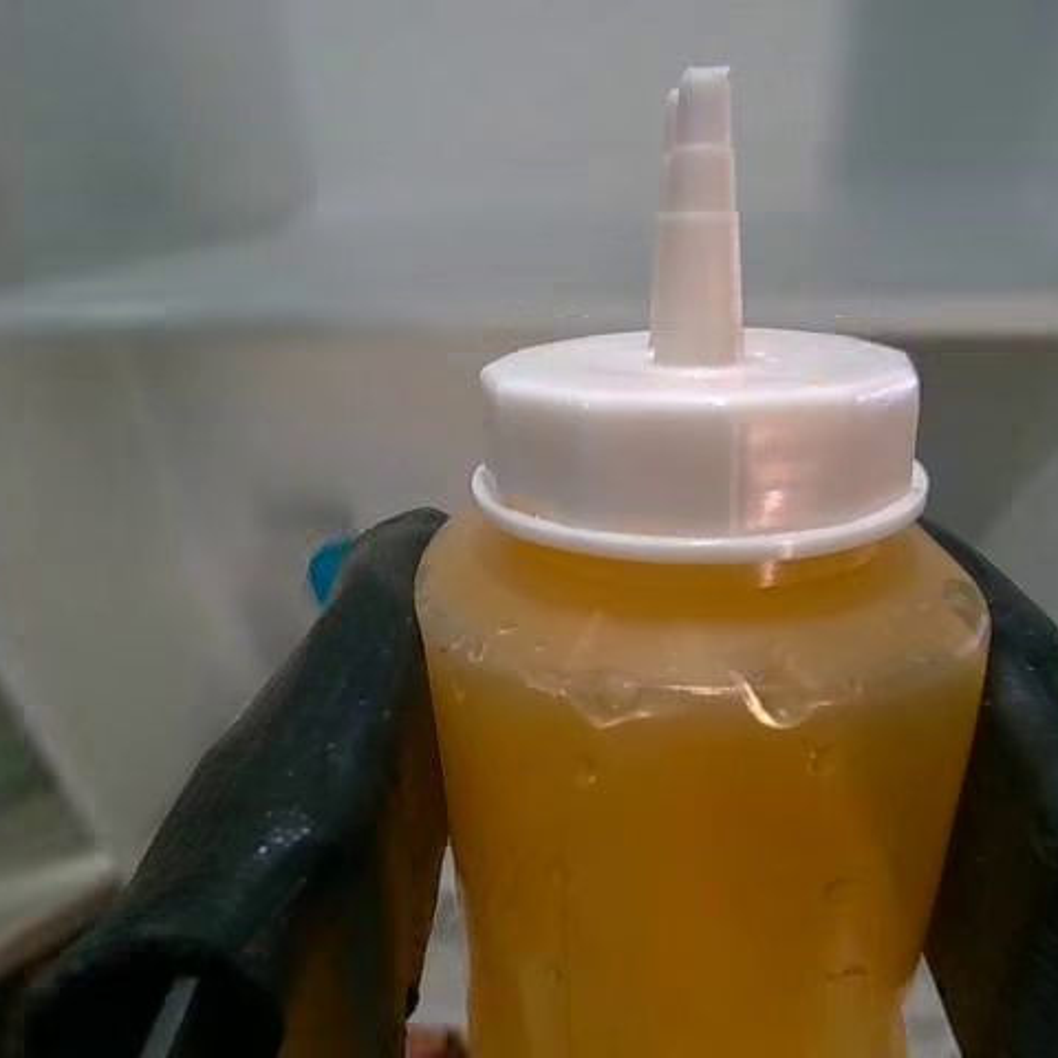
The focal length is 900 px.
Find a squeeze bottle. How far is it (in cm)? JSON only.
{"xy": [708, 651], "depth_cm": 5.8}
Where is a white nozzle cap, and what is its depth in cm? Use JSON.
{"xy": [699, 439], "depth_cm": 5.7}
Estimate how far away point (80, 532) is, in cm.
30.4
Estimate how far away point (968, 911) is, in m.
0.07
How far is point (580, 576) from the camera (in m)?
0.06
